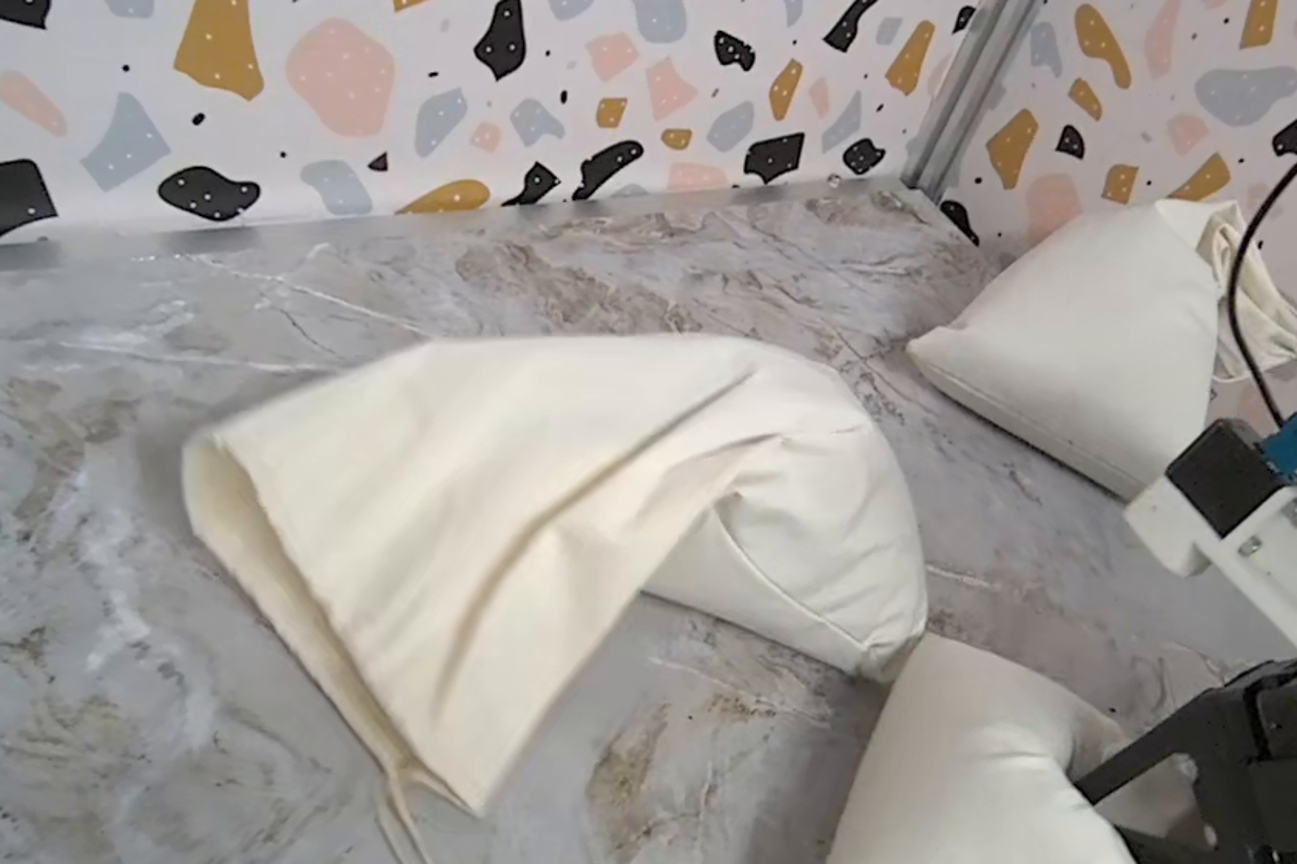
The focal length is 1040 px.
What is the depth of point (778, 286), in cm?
66.0
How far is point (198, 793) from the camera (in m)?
0.347
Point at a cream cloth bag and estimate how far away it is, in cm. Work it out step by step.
Position in the image: (1075, 357)
Edge pixels: (1008, 430), (1230, 254)
Size in pixels = √((1230 − 1008)² + (430 − 254)²) = 283 px
Physical size ≈ 16.9 cm
Distance = focal length × physical size / size in pixels = 1040 × 16.9 / 283 = 62.1 cm
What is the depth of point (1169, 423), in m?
0.612
